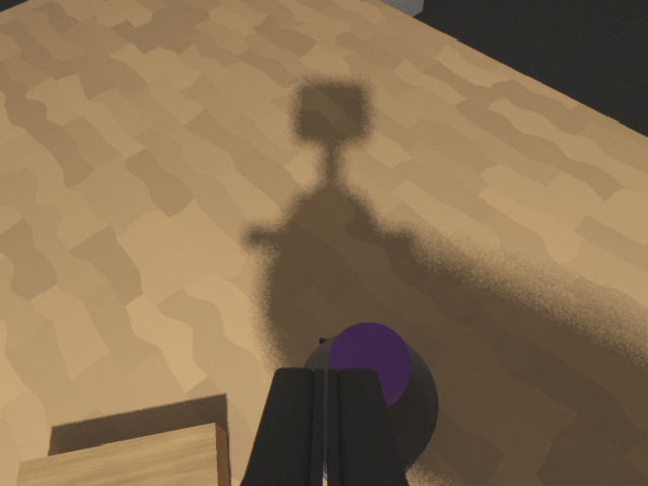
Operator: How much distance separates the camera from the bottle at (x=393, y=377)? In m, please. Just the number.
Robot: 0.163
Operator: How much distance separates the camera from the spot at pixel (x=232, y=48)? In m, please. Just the number.
Robot: 0.554
Operator: How much distance separates the camera from the spot at pixel (x=74, y=381)? In m, please. Just the number.
Robot: 0.335
Operator: How much distance separates the camera from the spot at pixel (x=623, y=179)? In m, please. Just the number.
Robot: 0.413
Operator: How much distance separates the camera from the spot at pixel (x=443, y=467)? In m, please. Just the number.
Robot: 0.292
